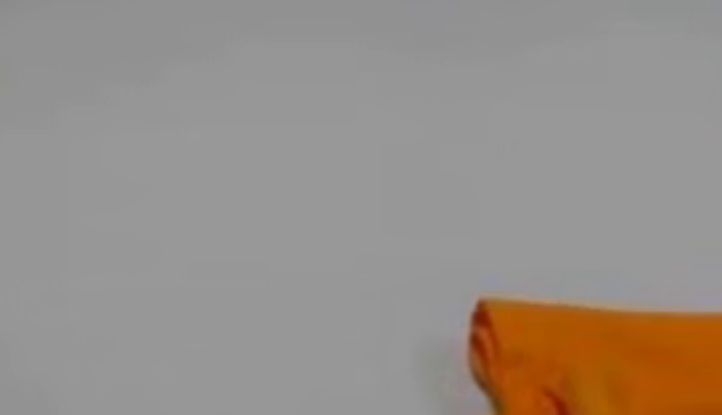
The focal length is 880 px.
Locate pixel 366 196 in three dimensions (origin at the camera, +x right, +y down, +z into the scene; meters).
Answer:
(0.003, -0.004, 0.344)

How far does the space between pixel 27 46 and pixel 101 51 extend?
3.4 cm

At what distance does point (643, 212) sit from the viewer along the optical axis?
33.4 centimetres

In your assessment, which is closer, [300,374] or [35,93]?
[300,374]

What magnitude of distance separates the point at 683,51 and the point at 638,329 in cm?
24.8

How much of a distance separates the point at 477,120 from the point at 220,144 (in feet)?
0.362

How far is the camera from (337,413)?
251 millimetres

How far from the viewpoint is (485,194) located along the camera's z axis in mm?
346

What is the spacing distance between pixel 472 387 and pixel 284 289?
0.245 feet

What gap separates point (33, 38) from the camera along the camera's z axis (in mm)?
459

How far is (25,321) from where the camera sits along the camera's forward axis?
288 mm

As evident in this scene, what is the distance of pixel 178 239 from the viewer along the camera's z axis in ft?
1.058

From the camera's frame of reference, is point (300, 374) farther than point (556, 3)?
No

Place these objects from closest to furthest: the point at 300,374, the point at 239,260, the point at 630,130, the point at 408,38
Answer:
the point at 300,374 < the point at 239,260 < the point at 630,130 < the point at 408,38

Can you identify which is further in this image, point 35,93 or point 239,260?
point 35,93

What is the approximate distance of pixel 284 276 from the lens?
0.998ft

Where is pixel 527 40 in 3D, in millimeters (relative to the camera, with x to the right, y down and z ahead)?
(89, -88, 467)

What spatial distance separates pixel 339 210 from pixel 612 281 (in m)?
0.106

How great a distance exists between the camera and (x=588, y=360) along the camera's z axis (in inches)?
10.25

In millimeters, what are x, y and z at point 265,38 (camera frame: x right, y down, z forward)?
(-44, -83, 462)

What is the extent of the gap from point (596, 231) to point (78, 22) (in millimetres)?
288

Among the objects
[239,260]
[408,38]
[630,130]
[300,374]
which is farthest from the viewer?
[408,38]

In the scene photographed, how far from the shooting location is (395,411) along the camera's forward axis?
251mm
